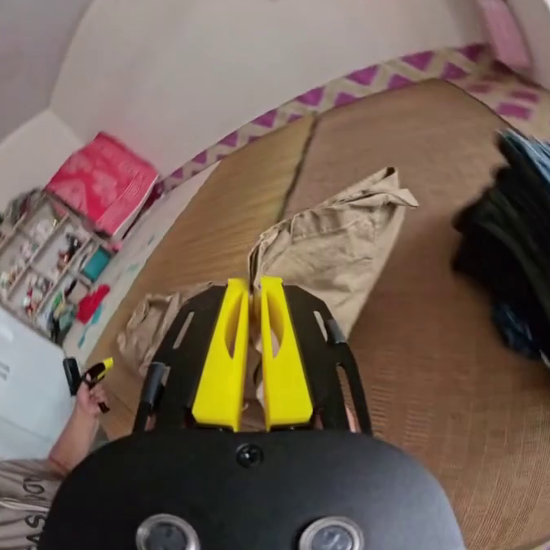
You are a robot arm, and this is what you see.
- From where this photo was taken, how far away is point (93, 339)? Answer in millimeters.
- About 1214 millimeters from the camera.
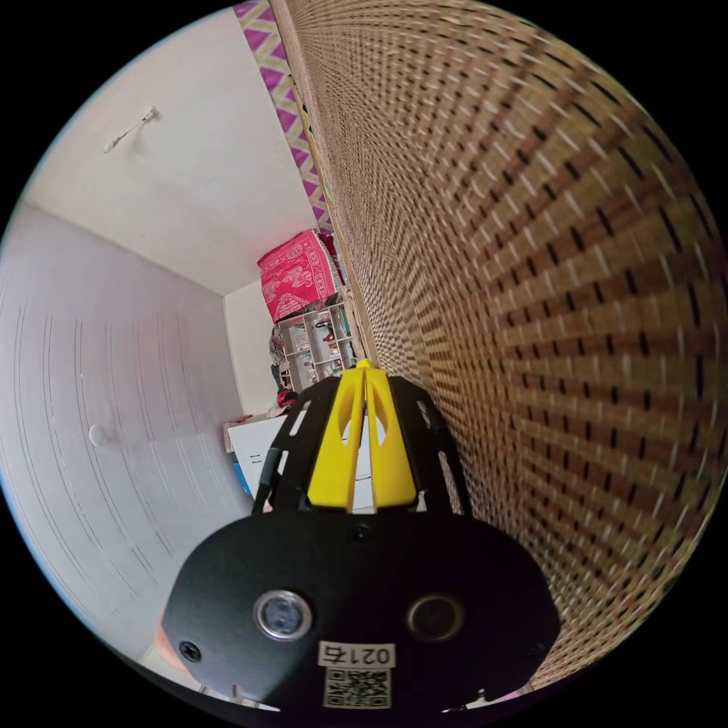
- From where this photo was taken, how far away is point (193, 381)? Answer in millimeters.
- About 2558 millimeters from the camera.
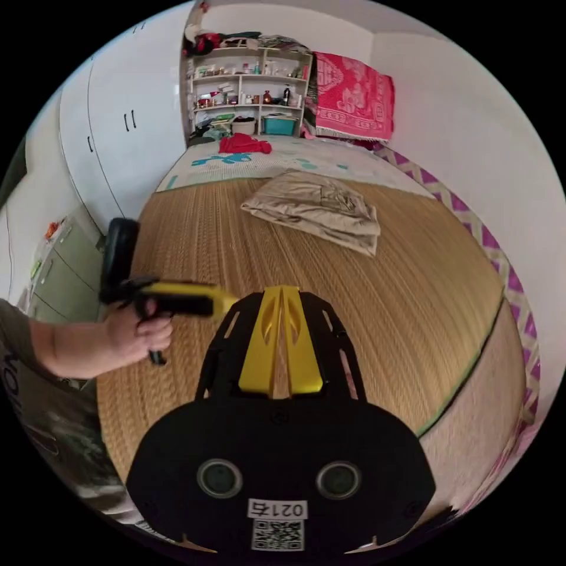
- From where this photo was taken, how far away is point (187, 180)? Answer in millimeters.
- About 666 millimeters from the camera.
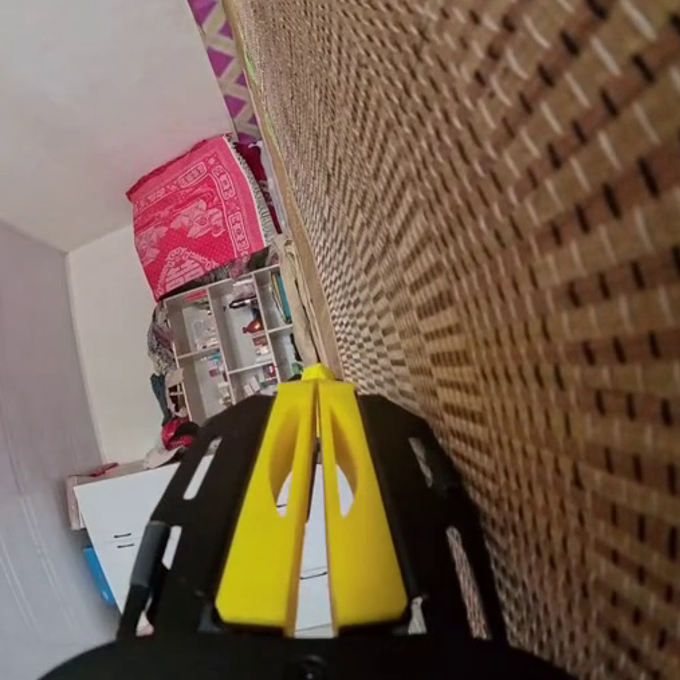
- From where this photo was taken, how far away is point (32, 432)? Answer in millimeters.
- About 2519 millimeters from the camera.
